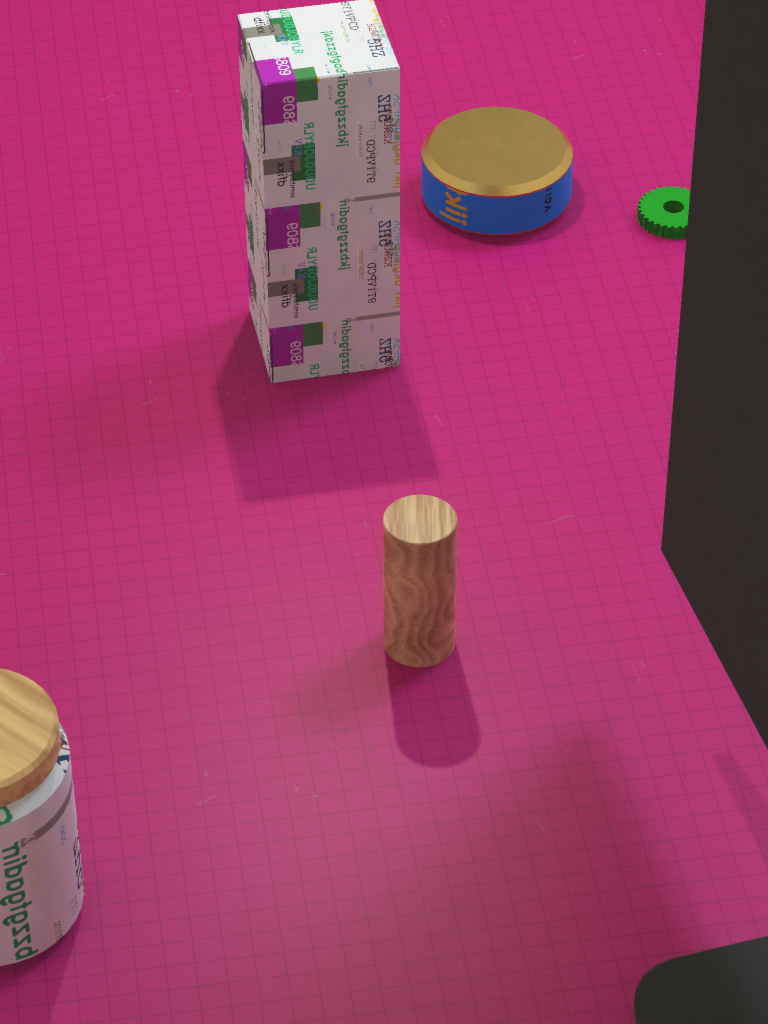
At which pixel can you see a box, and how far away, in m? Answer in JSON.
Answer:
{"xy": [321, 188], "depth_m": 1.490}

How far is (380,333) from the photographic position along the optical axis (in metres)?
1.561

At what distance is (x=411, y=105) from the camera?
175.9 cm

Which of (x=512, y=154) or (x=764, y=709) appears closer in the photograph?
(x=764, y=709)

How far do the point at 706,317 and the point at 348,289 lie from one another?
33.7 centimetres

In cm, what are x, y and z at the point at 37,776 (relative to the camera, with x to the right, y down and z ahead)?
(-14.2, 10.8, 121.7)

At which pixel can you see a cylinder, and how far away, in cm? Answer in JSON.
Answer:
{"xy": [419, 580], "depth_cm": 137.3}

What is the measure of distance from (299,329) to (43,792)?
397 mm

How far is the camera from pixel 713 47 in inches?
45.98

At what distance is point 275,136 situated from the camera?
4.802 feet

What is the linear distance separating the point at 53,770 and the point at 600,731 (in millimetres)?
280

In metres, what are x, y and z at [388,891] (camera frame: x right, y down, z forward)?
(0.002, 0.167, 1.308)

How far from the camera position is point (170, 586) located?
1453mm

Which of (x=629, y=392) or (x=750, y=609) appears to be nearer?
(x=750, y=609)

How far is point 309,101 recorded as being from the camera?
1454 mm

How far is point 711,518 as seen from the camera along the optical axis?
1.283m

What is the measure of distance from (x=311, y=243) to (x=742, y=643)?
1.181ft

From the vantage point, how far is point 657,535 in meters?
1.480

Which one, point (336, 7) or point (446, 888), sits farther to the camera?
point (336, 7)
